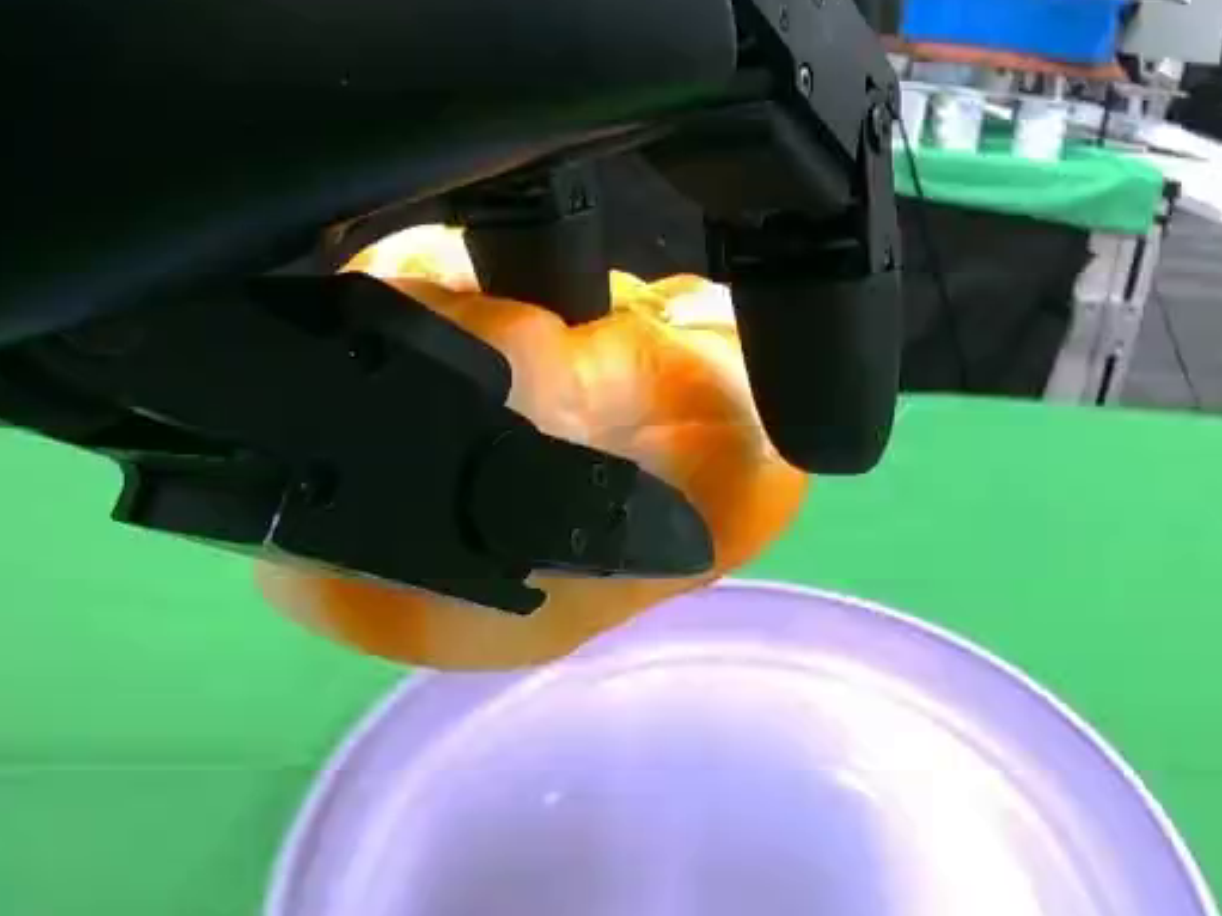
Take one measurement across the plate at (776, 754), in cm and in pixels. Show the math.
Physical size ≈ 18.8 cm
Edges: (338, 752), (1113, 752)
Size in the image = 1113 − 338 = 775 px
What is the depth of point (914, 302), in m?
0.964
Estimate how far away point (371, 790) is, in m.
0.217
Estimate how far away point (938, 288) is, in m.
0.955
